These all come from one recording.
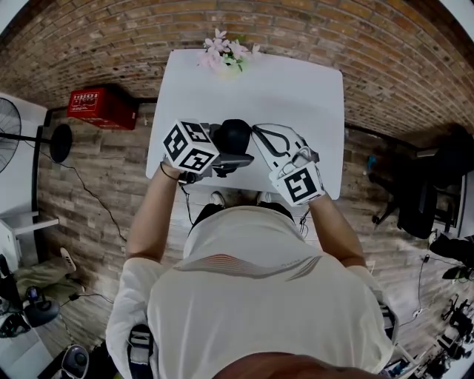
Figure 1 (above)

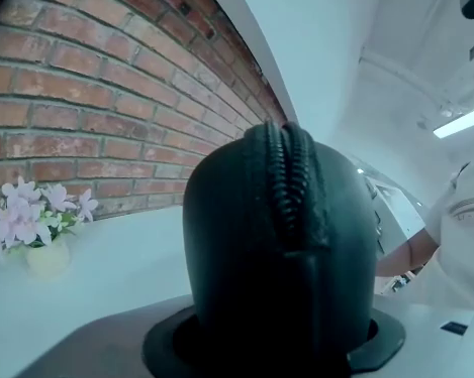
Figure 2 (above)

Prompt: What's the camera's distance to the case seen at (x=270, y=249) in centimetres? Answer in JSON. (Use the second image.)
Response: {"answer_cm": 6.1}

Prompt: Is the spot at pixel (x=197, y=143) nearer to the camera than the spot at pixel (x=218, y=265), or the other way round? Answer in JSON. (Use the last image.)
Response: {"answer": "spot at pixel (x=218, y=265)"}

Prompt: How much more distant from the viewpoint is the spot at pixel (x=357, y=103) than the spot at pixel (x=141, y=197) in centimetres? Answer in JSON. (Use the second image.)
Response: {"answer_cm": 164.2}

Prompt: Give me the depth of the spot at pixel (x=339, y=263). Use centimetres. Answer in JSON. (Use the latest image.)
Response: {"answer_cm": 5.3}

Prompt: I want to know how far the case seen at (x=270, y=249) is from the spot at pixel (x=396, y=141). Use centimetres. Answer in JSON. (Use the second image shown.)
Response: {"answer_cm": 371.7}

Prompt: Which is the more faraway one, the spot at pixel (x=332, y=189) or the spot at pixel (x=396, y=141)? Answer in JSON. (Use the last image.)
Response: {"answer": "spot at pixel (x=396, y=141)"}

